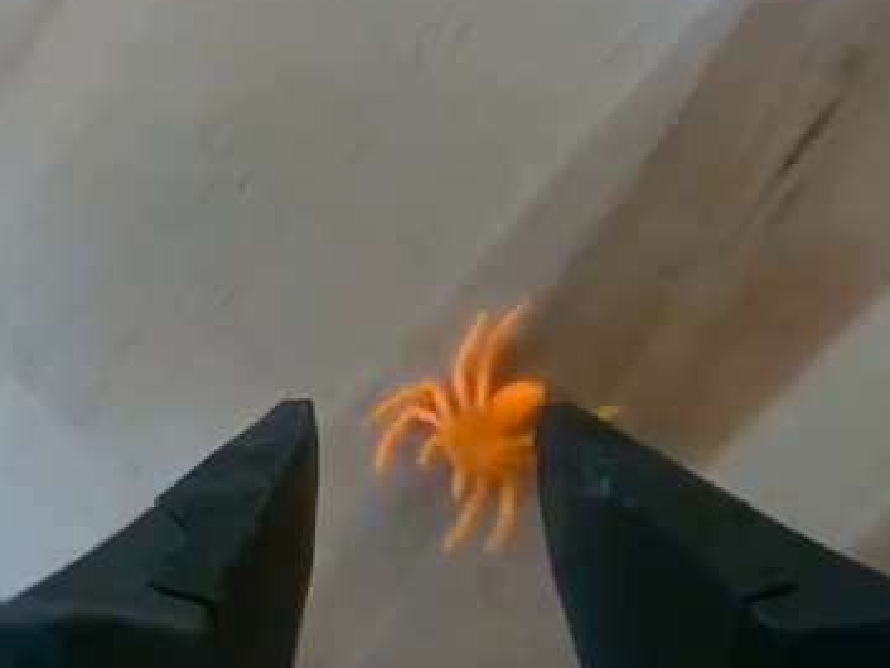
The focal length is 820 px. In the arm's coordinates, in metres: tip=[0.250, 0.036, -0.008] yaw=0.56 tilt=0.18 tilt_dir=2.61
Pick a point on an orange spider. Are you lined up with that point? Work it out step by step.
Orange spider: at (470, 427)
Going straight down, the gripper lands at: (436, 425)
Gap right in the image ~ 0.005 m
Gap up in the image ~ 0.000 m
Image right, in the arm's axes = (cos(yaw), sin(yaw)) = (cos(0.56), sin(0.56)) = (0.847, 0.531)
Image up, in the arm's axes = (-sin(yaw), cos(yaw)) = (-0.531, 0.847)
Move = gap right * image right + gap up * image up = 0.005 * (0.847, 0.531) + 0.000 * (-0.531, 0.847) = (0.004, 0.003) m
Target = tip + move = (0.250, 0.036) + (0.004, 0.003) = (0.254, 0.039) m
Distance to move = sqrt(0.004**2 + 0.003**2) = 0.005 m
Lined up (within 0.02 m)? 0.005 < 0.02, so yes
